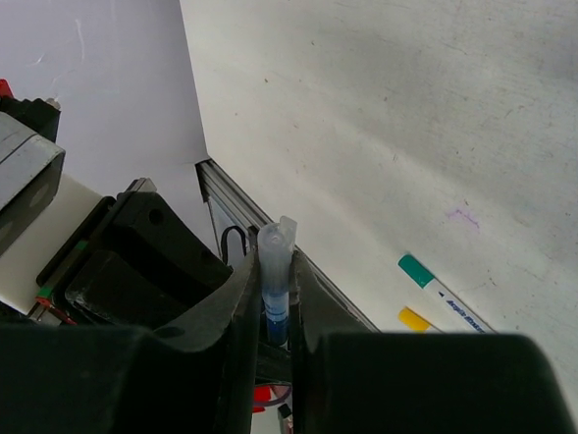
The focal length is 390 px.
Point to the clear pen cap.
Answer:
[277, 246]

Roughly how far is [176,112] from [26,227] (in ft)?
1.989

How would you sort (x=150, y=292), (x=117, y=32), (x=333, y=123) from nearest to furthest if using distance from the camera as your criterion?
(x=150, y=292) → (x=333, y=123) → (x=117, y=32)

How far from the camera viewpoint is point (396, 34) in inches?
9.93

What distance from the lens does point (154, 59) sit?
0.647m

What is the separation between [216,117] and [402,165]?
402 mm

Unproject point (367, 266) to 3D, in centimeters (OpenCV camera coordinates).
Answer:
(8.0, 5.0, 38.8)

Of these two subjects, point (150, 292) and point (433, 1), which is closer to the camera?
point (150, 292)

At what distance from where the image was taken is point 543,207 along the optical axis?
20.8cm

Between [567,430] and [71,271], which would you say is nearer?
[567,430]

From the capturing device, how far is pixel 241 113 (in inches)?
20.51

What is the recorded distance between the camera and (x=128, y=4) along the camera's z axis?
0.586m

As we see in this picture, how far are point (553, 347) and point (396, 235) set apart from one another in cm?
13.6

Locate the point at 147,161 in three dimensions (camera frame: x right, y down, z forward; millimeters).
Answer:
(-269, -105, 733)

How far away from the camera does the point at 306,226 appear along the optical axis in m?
0.475

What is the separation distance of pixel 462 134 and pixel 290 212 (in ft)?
0.948

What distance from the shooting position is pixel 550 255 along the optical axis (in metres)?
0.215

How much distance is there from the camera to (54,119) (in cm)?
13.3
